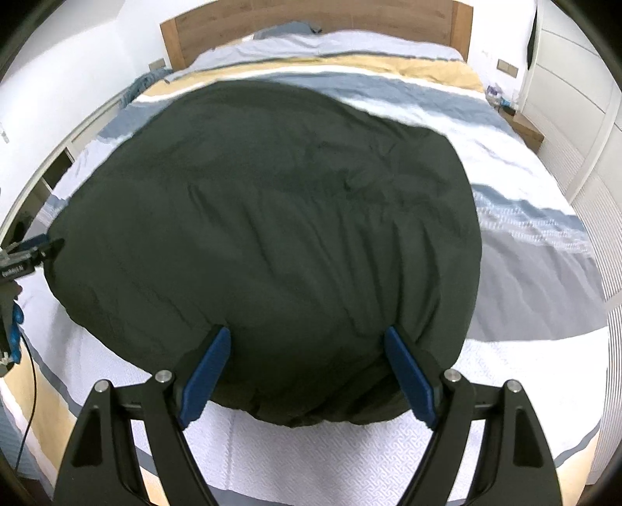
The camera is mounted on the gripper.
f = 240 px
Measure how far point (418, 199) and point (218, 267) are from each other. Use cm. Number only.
13.0
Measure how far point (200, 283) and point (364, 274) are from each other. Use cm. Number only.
8.7
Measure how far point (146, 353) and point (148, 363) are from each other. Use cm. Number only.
0.7
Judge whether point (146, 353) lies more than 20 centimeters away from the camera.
No.
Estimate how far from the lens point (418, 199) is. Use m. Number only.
0.143
